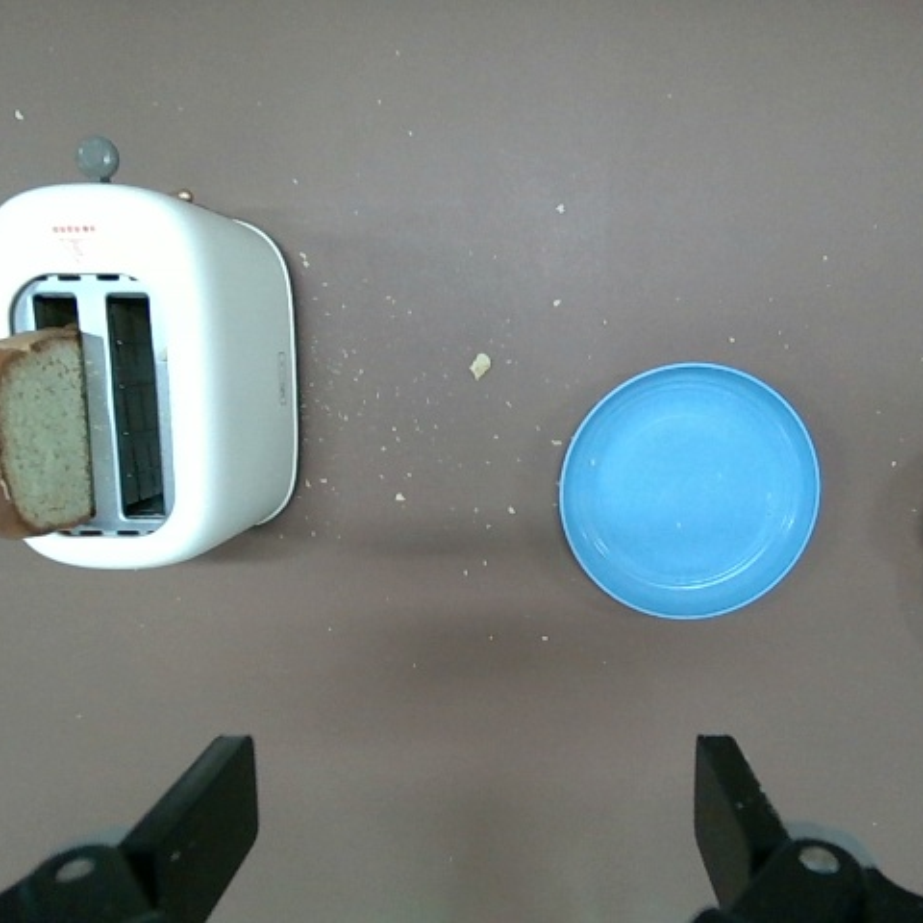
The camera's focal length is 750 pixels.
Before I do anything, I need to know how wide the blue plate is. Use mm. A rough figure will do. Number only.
198
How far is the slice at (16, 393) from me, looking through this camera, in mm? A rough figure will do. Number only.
366
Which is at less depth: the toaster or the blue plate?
toaster
